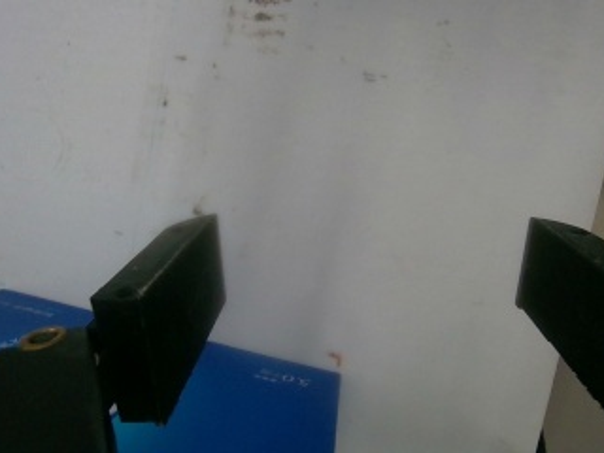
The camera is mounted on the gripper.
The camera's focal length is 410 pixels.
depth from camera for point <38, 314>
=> 265 mm
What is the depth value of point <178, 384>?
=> 84 mm
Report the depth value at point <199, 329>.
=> 94 mm
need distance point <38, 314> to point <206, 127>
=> 158 mm
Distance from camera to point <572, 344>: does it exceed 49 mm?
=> Yep
